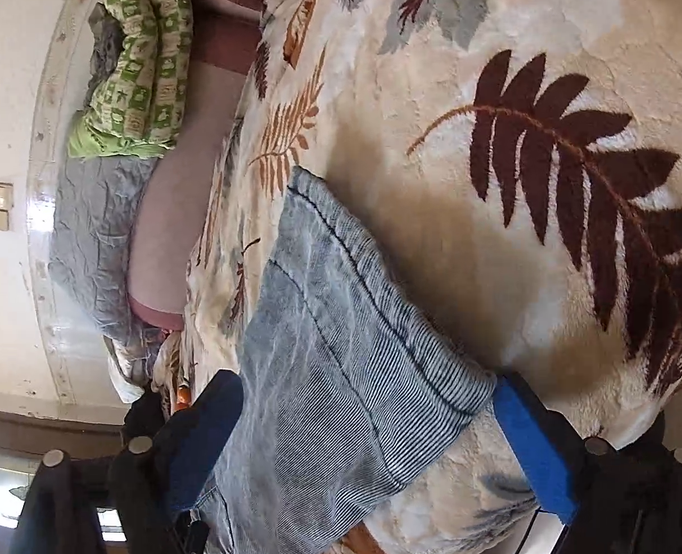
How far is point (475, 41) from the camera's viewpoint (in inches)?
4.64

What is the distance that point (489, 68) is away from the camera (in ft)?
0.37

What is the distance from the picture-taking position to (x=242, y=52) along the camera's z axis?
22.22 inches

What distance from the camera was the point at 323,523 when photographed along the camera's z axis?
16.4 centimetres

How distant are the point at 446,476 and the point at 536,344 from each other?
71mm

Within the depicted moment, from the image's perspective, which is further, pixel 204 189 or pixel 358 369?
pixel 204 189

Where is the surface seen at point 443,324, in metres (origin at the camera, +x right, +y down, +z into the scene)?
(0.040, 0.019, 0.130)

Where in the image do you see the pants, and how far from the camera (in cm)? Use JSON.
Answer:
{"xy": [348, 375], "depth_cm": 15.8}

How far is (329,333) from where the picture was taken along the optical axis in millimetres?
175

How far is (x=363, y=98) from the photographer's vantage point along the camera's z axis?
0.20 metres

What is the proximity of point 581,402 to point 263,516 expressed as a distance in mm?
288

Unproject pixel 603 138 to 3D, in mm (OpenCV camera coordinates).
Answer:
(81, -44, 78)

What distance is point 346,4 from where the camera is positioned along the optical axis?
245mm

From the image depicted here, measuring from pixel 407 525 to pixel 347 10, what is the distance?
37.9cm

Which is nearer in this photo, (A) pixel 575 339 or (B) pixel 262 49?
(A) pixel 575 339

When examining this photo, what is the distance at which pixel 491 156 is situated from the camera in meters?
0.11

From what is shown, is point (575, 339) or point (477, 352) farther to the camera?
point (477, 352)

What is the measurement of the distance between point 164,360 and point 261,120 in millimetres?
776
